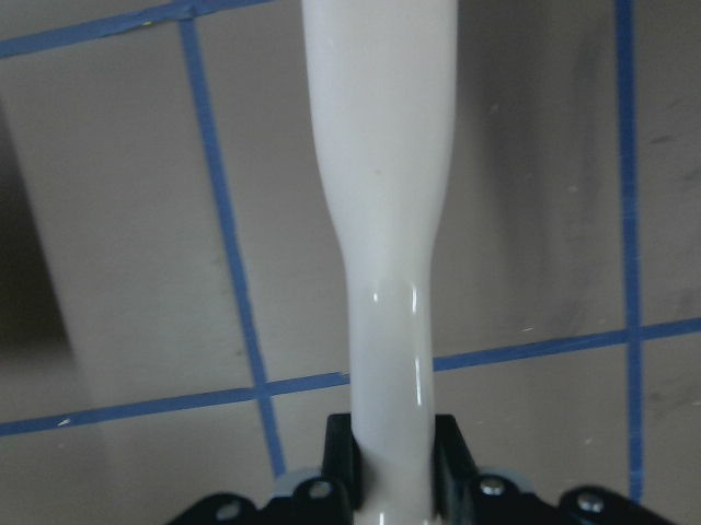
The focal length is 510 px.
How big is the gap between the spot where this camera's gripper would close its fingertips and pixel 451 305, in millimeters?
174

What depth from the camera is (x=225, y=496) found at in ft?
0.35

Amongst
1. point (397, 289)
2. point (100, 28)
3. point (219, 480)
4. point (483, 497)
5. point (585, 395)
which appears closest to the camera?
point (483, 497)

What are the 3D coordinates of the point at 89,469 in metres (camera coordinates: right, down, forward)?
(-0.188, 0.147, 0.362)

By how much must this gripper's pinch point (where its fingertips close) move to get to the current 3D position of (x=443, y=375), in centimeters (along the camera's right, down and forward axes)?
(4.8, 1.6, 17.5)

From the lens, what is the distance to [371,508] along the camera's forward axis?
0.444 ft

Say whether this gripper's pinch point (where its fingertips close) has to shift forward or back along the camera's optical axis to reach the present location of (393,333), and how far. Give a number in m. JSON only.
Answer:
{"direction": "back", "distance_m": 0.023}

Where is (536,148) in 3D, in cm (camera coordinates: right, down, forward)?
(10.8, -6.8, 29.8)

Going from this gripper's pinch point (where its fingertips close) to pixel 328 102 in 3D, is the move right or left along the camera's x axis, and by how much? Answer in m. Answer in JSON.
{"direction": "left", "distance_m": 0.018}

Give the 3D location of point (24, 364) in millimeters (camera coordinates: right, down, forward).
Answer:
(-222, 68, 343)

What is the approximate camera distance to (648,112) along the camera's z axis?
0.29 m

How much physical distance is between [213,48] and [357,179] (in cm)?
20.2

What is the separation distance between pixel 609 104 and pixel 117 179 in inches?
11.56

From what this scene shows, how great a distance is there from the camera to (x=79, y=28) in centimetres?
28.8

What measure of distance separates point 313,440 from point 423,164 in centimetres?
26.6

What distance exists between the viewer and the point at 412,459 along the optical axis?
0.449 ft

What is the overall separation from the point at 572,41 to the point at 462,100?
6.7 cm

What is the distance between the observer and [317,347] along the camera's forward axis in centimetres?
33.3

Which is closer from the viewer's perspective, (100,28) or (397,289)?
(397,289)

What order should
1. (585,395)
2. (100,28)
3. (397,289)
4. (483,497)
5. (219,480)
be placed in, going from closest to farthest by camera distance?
(483,497) → (397,289) → (100,28) → (585,395) → (219,480)

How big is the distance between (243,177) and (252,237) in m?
0.04

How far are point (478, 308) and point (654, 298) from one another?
0.11 m

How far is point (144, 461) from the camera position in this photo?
0.36m

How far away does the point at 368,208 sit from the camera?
0.13 meters

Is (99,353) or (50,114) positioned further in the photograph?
(99,353)

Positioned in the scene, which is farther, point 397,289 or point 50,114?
point 50,114

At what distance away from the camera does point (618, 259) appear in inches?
12.33
